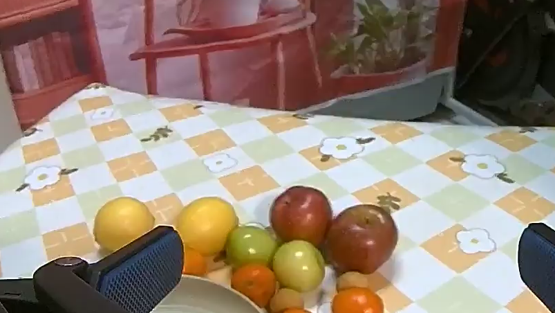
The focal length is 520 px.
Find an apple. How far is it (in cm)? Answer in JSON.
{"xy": [361, 240], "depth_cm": 43.7}
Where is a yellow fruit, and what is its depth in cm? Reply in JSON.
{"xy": [123, 218], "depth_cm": 44.6}
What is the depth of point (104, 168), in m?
0.600
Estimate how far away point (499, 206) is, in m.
0.550
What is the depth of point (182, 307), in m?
0.408
